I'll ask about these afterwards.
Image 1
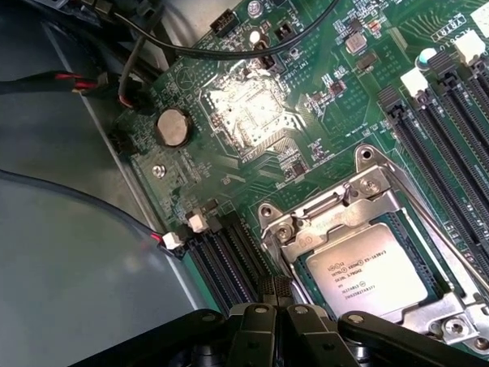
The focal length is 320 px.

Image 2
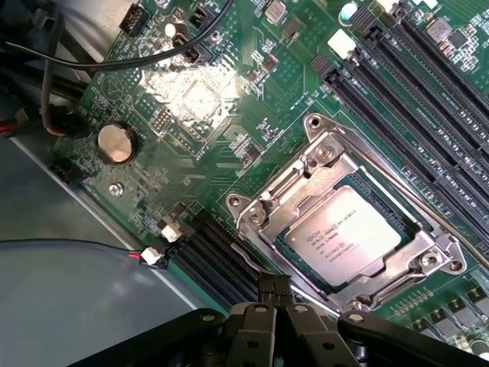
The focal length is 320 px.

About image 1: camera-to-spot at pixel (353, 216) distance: 13.8 cm
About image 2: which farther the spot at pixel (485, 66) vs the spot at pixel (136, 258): the spot at pixel (136, 258)
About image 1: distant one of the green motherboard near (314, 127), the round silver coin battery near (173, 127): the round silver coin battery
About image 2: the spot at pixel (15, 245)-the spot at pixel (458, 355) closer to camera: the spot at pixel (458, 355)
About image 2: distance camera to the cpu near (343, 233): 14.5 cm
